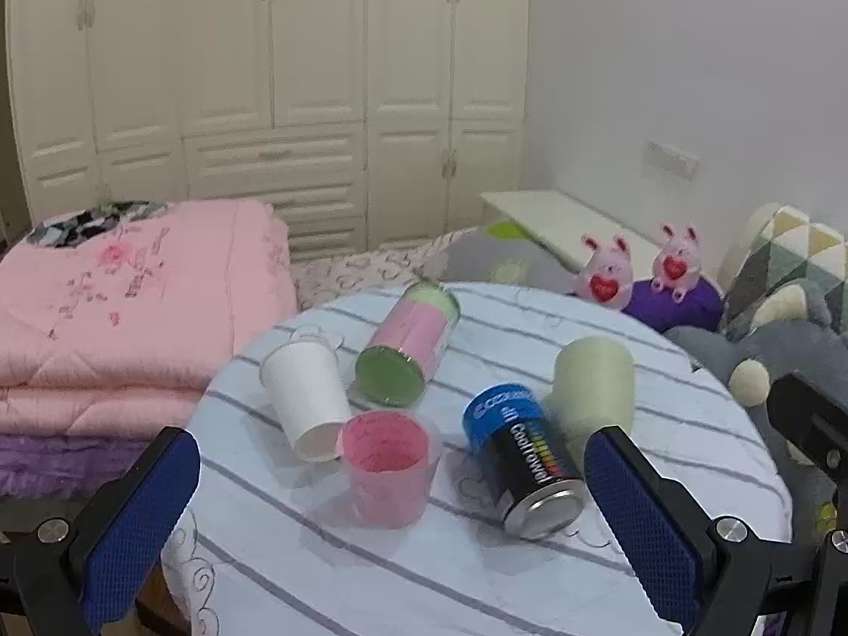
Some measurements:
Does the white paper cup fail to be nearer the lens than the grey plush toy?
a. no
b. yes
a

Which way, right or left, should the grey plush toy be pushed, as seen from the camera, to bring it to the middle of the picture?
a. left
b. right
a

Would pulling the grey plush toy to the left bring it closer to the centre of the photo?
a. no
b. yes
b

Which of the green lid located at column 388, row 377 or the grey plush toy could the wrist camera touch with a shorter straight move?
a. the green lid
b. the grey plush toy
a

